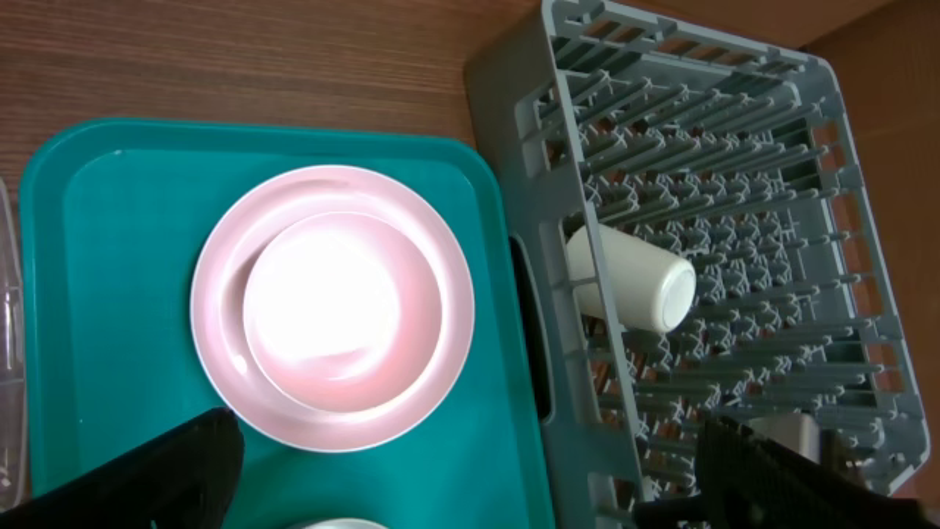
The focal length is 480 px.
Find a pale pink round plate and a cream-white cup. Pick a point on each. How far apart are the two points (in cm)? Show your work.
Pale pink round plate: at (334, 337), depth ≈ 31.7 cm
Cream-white cup: at (651, 274), depth ≈ 33.3 cm
Difference across the image ≈ 22.1 cm
Depth difference = 33.3 - 31.7 = 1.6 cm
Total distance = sqrt(difference across the image^2 + depth difference^2) = sqrt(22.1^2 + 1.6^2) = 22.2 cm
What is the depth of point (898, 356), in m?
0.552
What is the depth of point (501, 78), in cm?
38.4
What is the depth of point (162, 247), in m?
0.280
